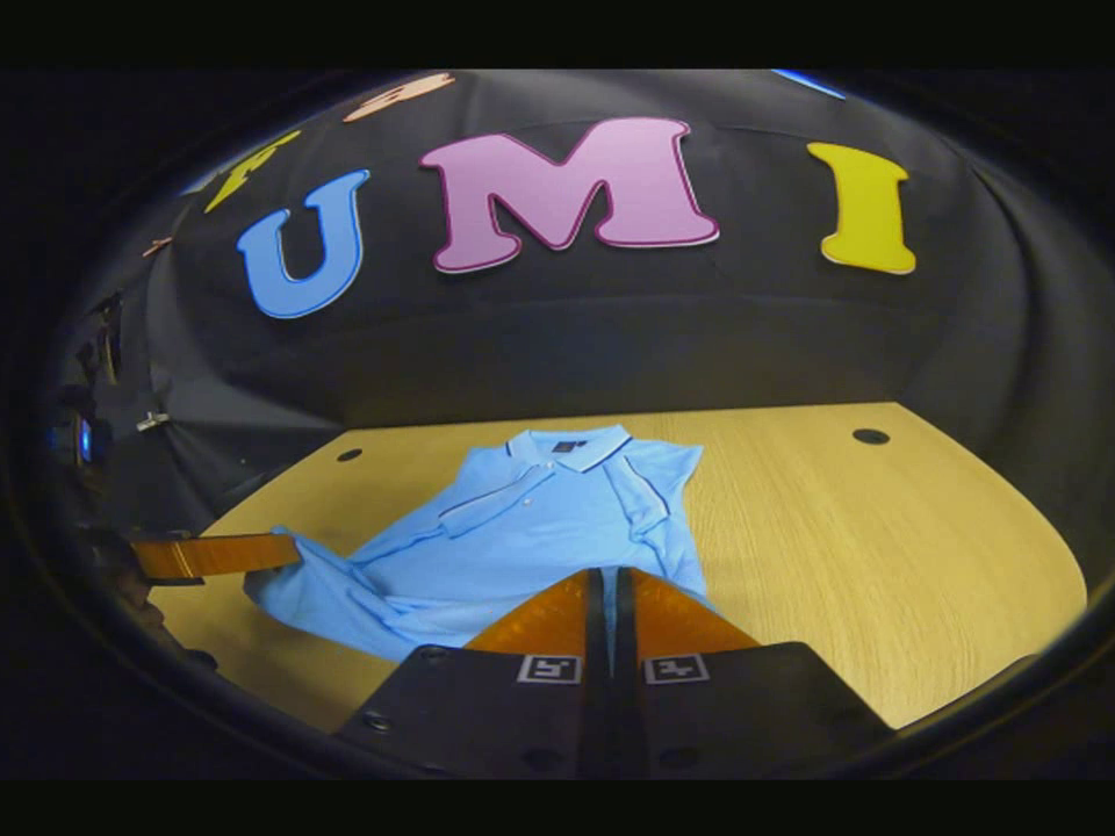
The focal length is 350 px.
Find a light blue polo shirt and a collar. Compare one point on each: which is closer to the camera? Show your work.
Light blue polo shirt: at (560, 503), depth ~ 39.9 cm
Collar: at (529, 448), depth ~ 52.1 cm
Comparison: 39.9 < 52.1
Closer to the camera: light blue polo shirt
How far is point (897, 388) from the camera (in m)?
0.50
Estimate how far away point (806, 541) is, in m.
0.28
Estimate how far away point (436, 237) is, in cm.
37.5
